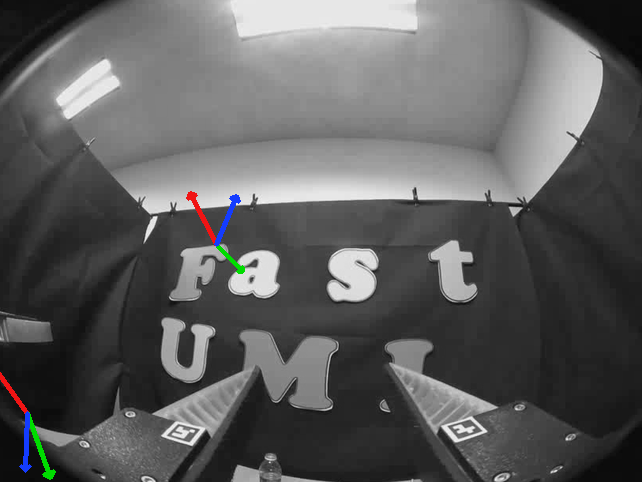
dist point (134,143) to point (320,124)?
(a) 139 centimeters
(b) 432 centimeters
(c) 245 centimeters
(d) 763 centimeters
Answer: c
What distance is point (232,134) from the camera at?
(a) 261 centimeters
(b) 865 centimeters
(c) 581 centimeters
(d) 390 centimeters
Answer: a
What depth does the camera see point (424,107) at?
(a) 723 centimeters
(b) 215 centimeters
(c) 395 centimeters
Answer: b
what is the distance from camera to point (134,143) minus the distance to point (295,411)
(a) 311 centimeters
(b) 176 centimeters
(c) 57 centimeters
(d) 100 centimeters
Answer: b
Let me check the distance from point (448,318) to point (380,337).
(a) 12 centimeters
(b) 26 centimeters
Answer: b
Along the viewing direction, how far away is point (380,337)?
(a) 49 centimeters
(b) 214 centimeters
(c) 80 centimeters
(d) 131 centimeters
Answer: c
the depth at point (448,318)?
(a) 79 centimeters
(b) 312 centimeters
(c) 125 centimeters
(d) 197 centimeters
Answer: a
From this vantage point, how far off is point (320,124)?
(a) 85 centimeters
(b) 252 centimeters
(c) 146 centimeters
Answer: b
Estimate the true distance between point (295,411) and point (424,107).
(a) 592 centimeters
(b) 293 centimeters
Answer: b
